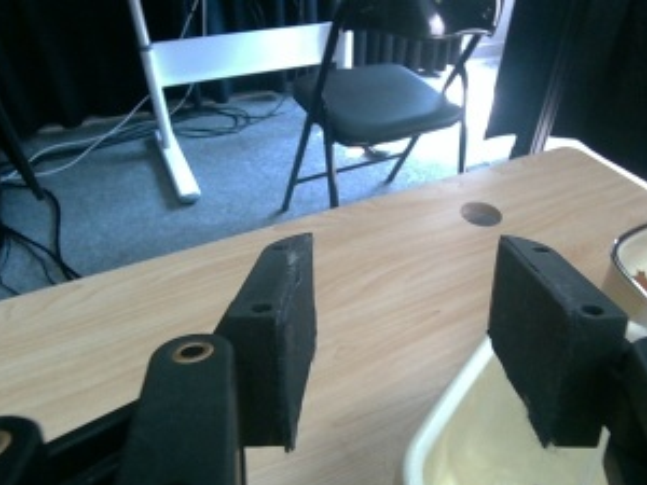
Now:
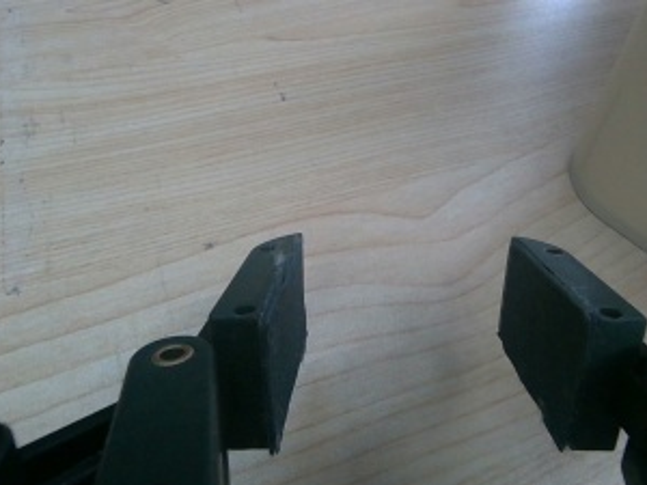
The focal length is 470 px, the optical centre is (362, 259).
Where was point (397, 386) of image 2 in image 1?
out of view
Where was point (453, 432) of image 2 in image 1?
out of view
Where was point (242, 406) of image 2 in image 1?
on the gripper
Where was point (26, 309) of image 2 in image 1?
out of view
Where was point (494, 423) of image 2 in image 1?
out of view
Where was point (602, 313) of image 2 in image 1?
on the gripper
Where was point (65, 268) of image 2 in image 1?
out of view
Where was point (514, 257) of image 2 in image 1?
on the gripper
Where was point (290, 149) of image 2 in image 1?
out of view
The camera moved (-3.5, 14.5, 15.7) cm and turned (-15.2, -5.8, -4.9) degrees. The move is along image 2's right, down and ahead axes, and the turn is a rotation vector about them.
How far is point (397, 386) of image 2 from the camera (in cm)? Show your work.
Same point in image 1: out of view, so can't triangulate
Depth by eye ≈ 12.1 cm
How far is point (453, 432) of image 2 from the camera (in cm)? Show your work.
Same point in image 1: out of view, so can't triangulate
Depth by eye ≈ 11.6 cm
